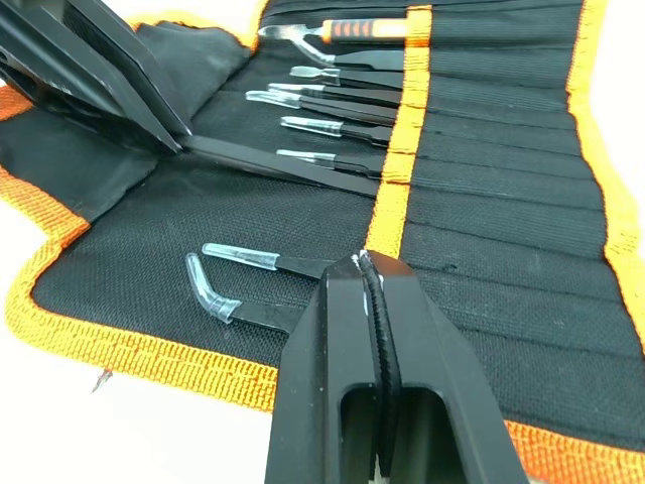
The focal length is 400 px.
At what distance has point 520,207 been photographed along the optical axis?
0.401 ft

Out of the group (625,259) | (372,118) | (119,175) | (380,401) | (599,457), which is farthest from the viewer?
(372,118)

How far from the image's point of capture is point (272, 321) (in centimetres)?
10.4

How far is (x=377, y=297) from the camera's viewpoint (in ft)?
0.243

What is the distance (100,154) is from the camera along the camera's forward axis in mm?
139

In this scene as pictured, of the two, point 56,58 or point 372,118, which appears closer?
point 56,58

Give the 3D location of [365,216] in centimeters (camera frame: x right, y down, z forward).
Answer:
(1.3, -0.7, 12.6)

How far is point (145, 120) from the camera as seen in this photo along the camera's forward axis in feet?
0.423

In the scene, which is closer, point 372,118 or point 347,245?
point 347,245

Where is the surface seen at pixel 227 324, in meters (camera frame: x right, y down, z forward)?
(-0.025, 0.022, 0.104)

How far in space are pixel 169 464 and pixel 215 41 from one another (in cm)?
18.0

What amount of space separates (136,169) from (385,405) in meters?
0.121

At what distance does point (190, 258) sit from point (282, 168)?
0.045 m

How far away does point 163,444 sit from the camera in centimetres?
9.1

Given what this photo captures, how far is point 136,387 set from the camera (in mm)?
99

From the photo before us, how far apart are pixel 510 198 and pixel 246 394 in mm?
97

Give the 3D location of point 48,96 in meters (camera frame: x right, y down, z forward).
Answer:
(-0.090, -0.046, 0.129)

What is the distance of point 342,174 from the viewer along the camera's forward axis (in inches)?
5.40

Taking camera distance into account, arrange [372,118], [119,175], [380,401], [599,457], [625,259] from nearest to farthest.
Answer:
1. [380,401]
2. [599,457]
3. [625,259]
4. [119,175]
5. [372,118]

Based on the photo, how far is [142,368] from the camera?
0.319ft

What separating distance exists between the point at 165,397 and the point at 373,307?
60mm

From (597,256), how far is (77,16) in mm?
172

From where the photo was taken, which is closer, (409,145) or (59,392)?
(59,392)
